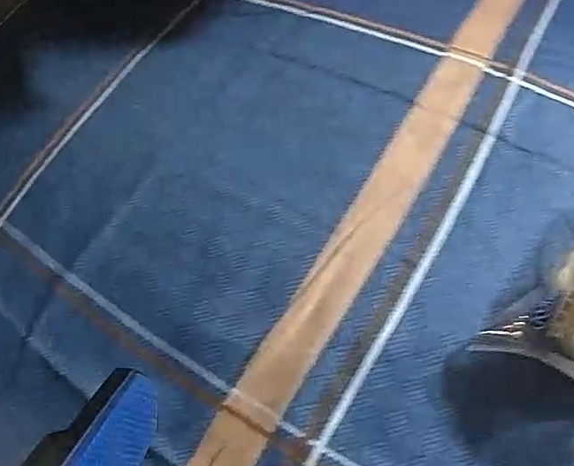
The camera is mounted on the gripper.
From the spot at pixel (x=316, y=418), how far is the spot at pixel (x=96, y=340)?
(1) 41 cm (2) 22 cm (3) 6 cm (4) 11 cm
(4) 11 cm
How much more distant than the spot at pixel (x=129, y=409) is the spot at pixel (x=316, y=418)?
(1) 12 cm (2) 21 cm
(1) 12 cm
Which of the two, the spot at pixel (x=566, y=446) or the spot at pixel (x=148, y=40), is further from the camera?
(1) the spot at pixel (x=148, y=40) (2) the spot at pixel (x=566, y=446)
(1) the spot at pixel (x=148, y=40)
